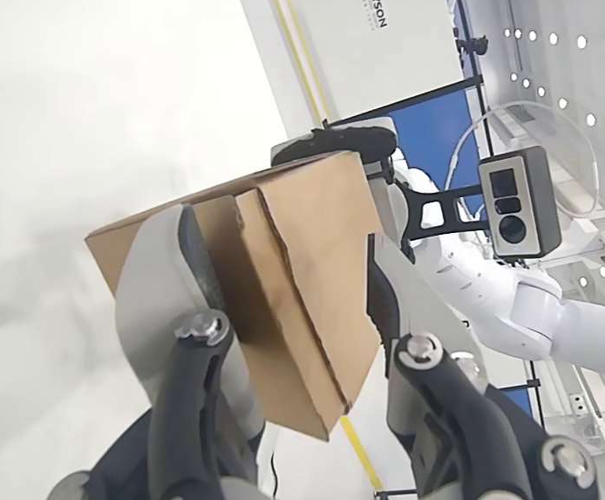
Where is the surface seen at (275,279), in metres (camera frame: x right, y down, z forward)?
(-0.008, 0.009, 0.133)

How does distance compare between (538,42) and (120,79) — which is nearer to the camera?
(120,79)

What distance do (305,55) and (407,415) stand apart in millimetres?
3104

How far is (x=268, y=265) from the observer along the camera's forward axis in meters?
0.131

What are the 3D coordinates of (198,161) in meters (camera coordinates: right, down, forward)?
(-0.106, -0.090, 0.438)

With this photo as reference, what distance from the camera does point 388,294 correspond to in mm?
106

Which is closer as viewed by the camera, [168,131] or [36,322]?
[36,322]

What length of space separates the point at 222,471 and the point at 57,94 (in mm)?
297

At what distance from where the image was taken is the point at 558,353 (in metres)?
0.504

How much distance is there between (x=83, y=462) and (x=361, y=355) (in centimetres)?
19.5

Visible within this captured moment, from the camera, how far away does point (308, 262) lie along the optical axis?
0.145 metres

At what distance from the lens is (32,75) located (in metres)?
0.275

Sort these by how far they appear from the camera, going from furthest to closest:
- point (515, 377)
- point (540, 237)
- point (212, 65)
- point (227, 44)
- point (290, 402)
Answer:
point (515, 377), point (227, 44), point (212, 65), point (540, 237), point (290, 402)

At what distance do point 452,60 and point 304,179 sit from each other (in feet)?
9.434

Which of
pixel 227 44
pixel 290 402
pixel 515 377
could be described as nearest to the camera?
pixel 290 402

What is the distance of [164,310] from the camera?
0.101m

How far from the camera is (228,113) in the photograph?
1.704ft

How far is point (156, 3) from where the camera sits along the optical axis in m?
0.421

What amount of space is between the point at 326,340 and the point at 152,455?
0.081 m

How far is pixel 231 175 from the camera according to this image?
0.493m

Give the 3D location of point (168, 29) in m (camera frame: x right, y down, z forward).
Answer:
(-0.136, -0.224, 0.430)

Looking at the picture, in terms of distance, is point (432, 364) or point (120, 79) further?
point (120, 79)

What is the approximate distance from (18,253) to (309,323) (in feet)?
0.631
